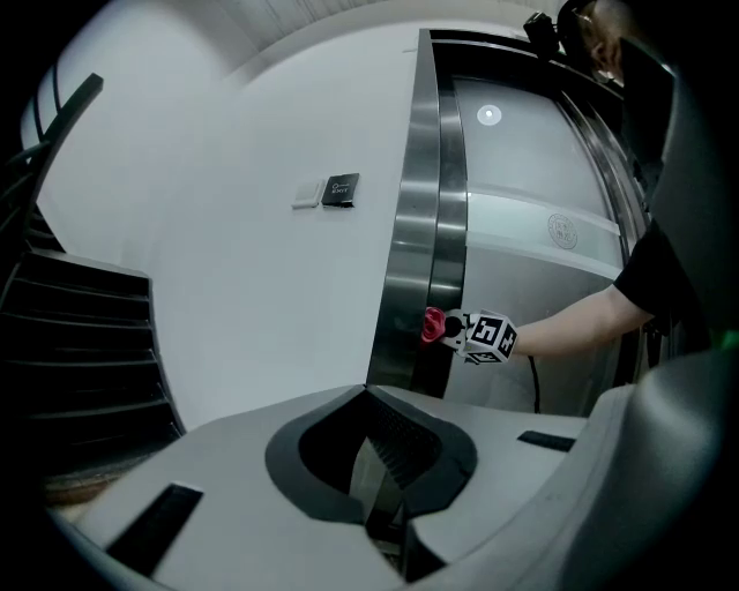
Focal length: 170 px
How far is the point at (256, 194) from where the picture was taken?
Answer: 49.7 centimetres
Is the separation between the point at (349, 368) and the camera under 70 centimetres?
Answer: yes
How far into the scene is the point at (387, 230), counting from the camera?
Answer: 34.1 centimetres
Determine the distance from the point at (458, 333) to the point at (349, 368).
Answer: 24.4 centimetres
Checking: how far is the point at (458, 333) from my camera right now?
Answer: 35.2 centimetres
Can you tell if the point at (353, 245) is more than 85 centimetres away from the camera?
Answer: no
